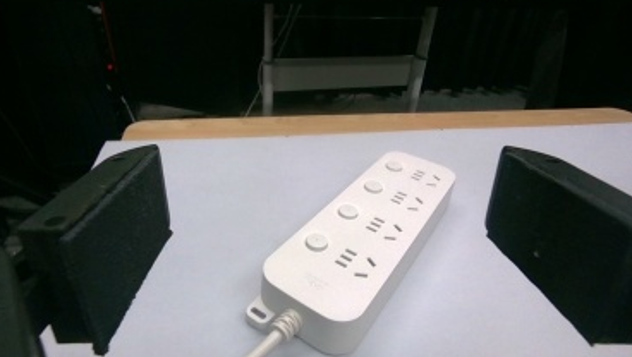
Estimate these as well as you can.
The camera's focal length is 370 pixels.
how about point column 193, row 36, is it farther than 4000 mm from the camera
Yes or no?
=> no
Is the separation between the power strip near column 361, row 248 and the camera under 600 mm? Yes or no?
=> yes
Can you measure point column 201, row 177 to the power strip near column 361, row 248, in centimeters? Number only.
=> 18.9
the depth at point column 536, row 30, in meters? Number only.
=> 2.626
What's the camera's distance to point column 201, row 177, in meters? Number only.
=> 0.365
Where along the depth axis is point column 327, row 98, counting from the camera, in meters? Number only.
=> 2.332
